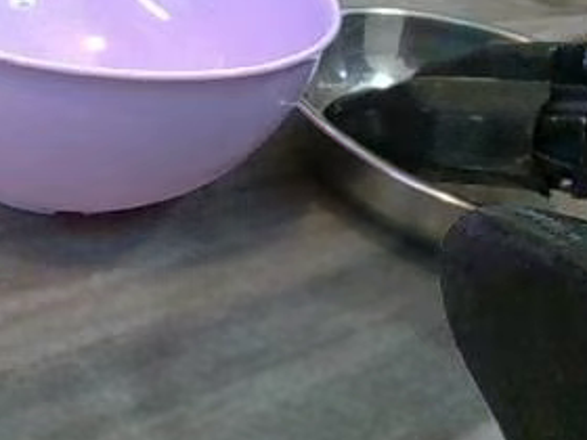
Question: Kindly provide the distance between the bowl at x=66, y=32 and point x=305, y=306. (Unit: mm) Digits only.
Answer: 129

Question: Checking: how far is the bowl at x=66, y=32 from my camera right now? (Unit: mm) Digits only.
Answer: 278

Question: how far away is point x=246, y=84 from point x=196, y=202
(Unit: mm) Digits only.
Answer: 75

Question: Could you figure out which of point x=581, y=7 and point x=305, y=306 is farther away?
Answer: point x=581, y=7

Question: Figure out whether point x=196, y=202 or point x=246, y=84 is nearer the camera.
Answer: point x=246, y=84

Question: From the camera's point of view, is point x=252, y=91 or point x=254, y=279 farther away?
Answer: point x=254, y=279

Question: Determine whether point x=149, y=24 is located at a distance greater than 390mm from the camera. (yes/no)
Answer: No.

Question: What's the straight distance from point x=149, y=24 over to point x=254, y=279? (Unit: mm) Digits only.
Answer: 104

